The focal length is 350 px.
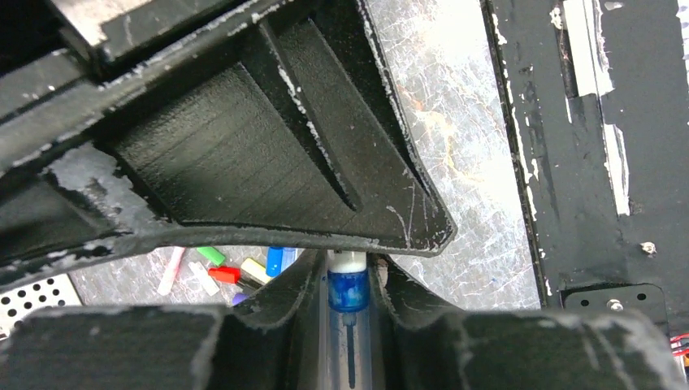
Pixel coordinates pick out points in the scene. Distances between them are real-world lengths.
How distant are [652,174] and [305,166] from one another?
0.978 feet

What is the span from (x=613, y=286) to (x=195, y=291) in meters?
0.409

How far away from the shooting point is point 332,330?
0.112 m

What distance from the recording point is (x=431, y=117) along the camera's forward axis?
0.296m

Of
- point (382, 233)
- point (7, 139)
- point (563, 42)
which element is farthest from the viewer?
point (563, 42)

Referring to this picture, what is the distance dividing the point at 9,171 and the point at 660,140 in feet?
1.140

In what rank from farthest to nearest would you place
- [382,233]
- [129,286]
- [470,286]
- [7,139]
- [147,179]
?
[129,286], [470,286], [382,233], [147,179], [7,139]

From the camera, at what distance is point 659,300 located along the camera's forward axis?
27.5cm

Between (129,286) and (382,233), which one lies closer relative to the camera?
(382,233)

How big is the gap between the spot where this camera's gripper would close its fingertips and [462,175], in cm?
18.3

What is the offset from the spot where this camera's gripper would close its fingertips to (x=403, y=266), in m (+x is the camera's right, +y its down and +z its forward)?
(0.052, 0.048, 0.181)

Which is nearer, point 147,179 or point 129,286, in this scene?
point 147,179

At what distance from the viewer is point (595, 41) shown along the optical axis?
0.831 feet

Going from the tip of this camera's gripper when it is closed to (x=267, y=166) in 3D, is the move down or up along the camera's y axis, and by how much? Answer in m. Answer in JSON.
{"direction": "up", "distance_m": 0.025}

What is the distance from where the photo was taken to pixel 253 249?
0.368m

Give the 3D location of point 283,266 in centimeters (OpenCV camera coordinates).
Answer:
(-6.7, 7.1, 35.4)

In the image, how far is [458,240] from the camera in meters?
0.312

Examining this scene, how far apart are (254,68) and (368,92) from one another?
0.029 m

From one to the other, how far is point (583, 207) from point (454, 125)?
4.81 inches

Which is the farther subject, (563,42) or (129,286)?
(129,286)

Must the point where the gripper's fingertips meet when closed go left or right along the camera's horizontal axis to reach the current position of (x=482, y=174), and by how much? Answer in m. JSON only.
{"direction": "right", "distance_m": 0.113}

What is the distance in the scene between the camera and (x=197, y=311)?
1.38 inches

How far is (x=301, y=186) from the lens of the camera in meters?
0.082

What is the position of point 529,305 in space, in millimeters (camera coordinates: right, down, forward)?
(159, 97, 309)

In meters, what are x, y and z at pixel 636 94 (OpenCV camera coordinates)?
(0.209, -0.074, 0.254)

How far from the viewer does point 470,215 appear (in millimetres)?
305
